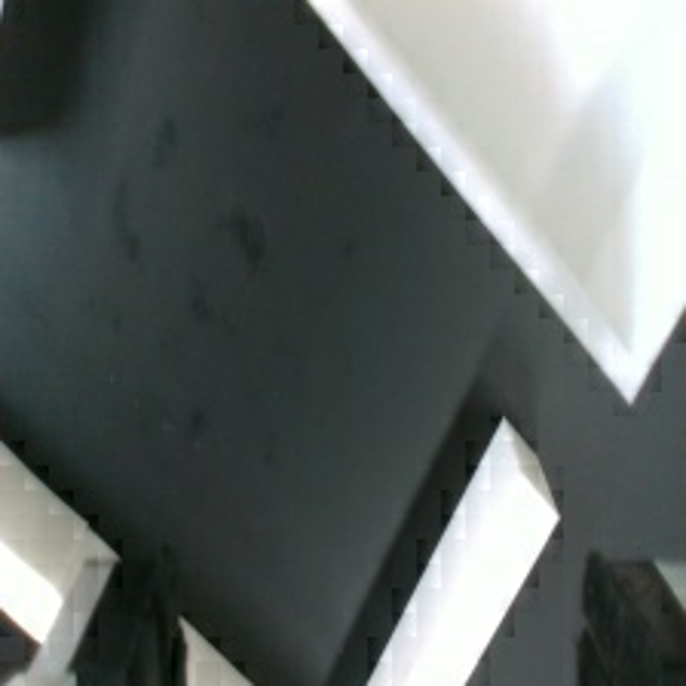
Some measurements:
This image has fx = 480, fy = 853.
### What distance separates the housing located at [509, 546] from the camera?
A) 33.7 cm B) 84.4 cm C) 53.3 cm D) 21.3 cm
D

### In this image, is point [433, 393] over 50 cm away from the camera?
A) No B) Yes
A

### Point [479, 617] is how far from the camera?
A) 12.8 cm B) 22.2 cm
B

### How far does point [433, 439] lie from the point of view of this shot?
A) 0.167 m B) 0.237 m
B

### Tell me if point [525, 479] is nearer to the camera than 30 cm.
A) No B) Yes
B

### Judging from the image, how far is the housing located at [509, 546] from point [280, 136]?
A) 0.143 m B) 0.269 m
A

